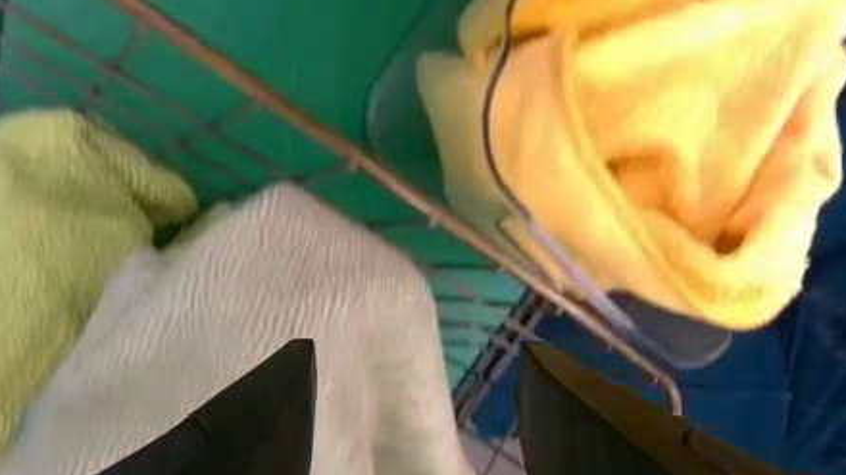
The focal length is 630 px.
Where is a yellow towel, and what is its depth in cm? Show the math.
Pixel: (656, 147)
Edges: (420, 78), (834, 128)
Size in the image = √((834 - 420)² + (128 - 78)²) = 417 px
Physical size ≈ 16.8 cm
Depth = focal length × physical size / size in the image = 630 × 16.8 / 417 = 25.4 cm
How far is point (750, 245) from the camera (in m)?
0.218
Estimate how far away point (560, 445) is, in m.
0.083
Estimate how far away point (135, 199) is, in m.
0.232
